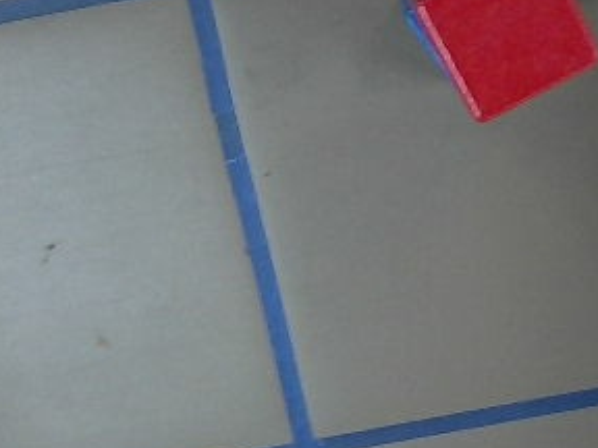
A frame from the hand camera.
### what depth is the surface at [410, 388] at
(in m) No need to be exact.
0.48 m

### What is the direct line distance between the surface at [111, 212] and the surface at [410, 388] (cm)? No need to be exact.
17 cm

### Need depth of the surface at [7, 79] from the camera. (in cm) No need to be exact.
43 cm

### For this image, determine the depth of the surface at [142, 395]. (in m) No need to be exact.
0.49 m

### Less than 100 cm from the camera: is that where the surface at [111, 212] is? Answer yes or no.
yes

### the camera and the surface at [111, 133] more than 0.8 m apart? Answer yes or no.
no

